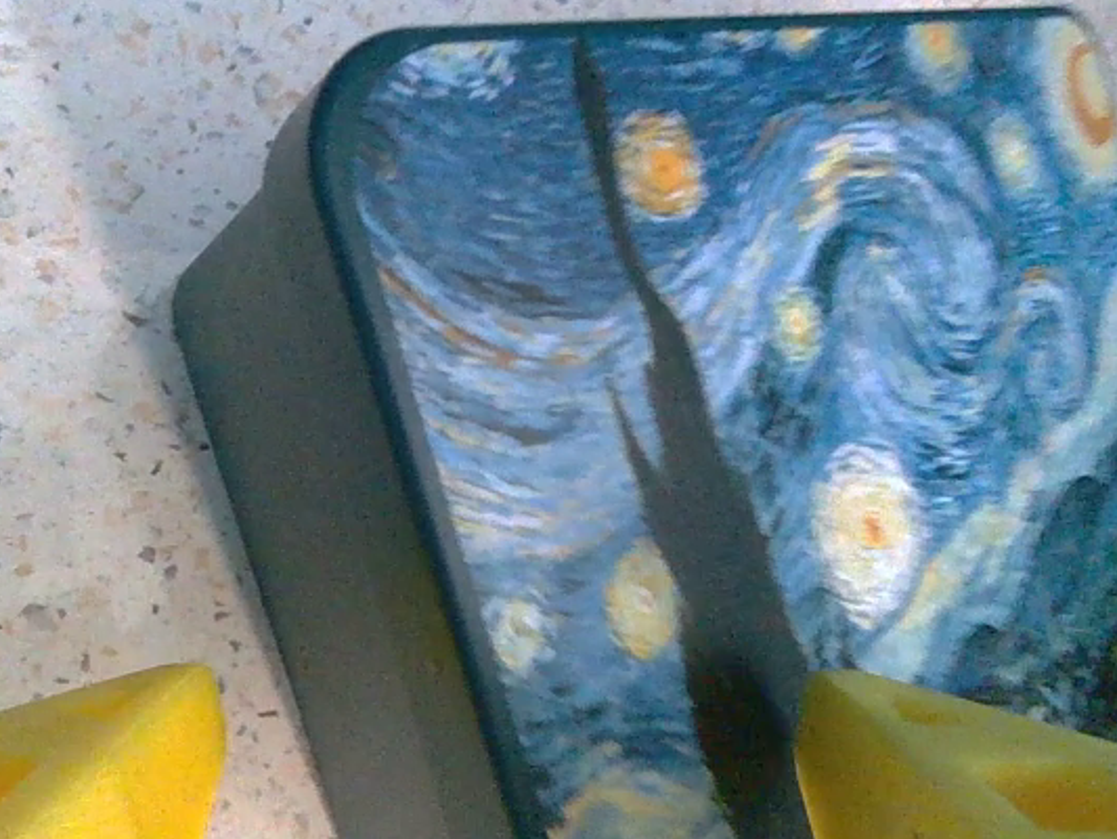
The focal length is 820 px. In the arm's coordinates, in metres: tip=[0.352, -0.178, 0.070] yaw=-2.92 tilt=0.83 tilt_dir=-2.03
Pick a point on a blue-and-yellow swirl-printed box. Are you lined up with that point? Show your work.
Blue-and-yellow swirl-printed box: pixel (770, 370)
Spot straight below the gripper: (507, 709)
Offset right in the picture ≈ 0.027 m
Offset up in the picture ≈ 0.040 m
Picture right, in the arm's axes = (cos(yaw), sin(yaw)) = (cos(-2.92), sin(-2.92)) = (-0.976, -0.220)
Picture up, in the arm's axes = (-sin(yaw), cos(yaw)) = (0.220, -0.976)
Move = offset right × picture right + offset up × picture up = 0.027 × (-0.976, -0.220) + 0.040 × (0.220, -0.976) = (-0.018, -0.045) m
New position = tip + move = (0.352, -0.178) + (-0.018, -0.045) = (0.334, -0.223) m
Distance to move = √((-0.018)² + (-0.045)²) = 0.048 m
Lined up (within 0.02 m)? 0.048 ≥ 0.02, so no
